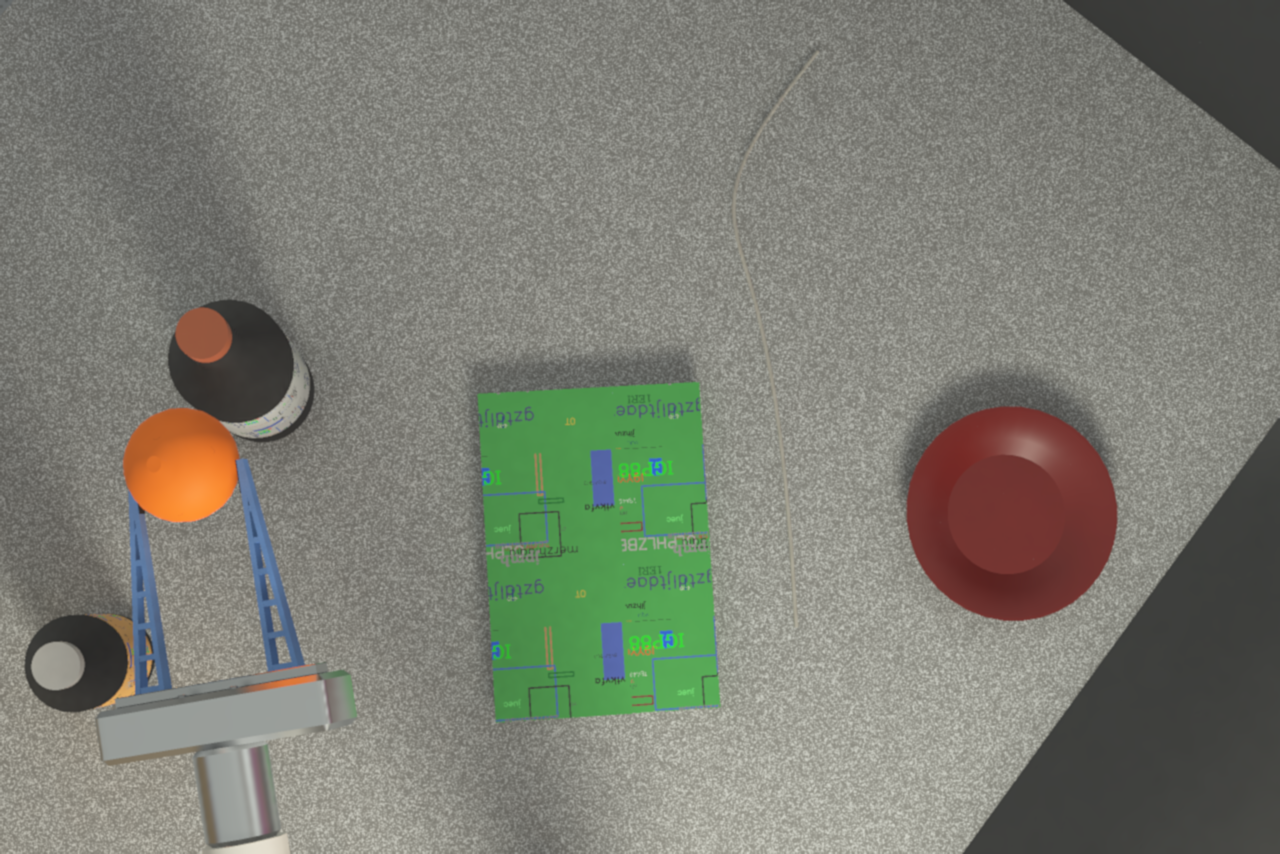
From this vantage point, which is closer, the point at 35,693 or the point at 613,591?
the point at 35,693

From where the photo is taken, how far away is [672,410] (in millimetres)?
1429

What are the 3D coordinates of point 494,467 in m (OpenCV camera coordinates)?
(-0.106, 0.029, 1.416)

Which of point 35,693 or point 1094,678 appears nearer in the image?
point 35,693

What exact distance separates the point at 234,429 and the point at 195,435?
0.209 meters

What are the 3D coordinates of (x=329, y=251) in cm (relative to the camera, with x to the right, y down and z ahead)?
(-22.9, -13.0, 143.9)

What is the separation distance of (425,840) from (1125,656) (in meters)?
0.831

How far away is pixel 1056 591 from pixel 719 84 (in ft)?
1.494

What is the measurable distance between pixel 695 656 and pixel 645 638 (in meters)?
0.039

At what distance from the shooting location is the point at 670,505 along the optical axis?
1.423 metres

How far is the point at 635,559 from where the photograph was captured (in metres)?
1.417

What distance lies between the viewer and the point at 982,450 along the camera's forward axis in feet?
4.774

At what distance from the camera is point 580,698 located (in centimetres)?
140.5

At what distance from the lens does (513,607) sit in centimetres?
140.7

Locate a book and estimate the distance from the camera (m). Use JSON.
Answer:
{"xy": [598, 552], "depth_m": 1.416}

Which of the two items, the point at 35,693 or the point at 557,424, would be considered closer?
the point at 35,693

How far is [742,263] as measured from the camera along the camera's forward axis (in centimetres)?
146.0

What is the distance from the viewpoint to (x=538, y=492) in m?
1.416
